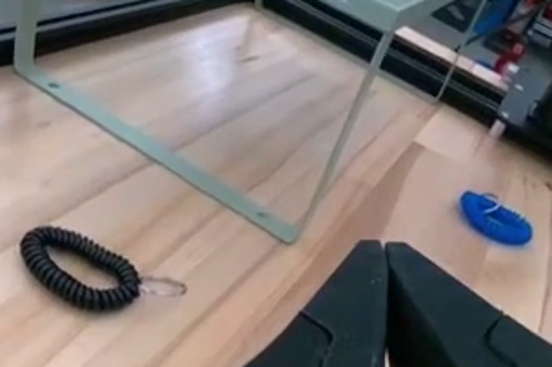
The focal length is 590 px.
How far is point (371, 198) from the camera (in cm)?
42.0
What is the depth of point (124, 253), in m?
0.298
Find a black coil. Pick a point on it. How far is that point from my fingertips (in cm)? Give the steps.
Where the fingertips would meet: at (386, 273), depth: about 11.0 cm
Black coil: at (91, 298), depth: about 26.1 cm
Ahead = object depth - fingertip depth = 26.1 - 11.0 = 15.1 cm
Right of the fingertips: about -11.7 cm
Down from the fingertips: about 3.8 cm
Total distance = sqrt(ahead^2 + right^2 + down^2) = sqrt(15.1^2 + (-11.7)^2 + 3.8^2) = 19.5 cm
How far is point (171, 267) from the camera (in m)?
0.301
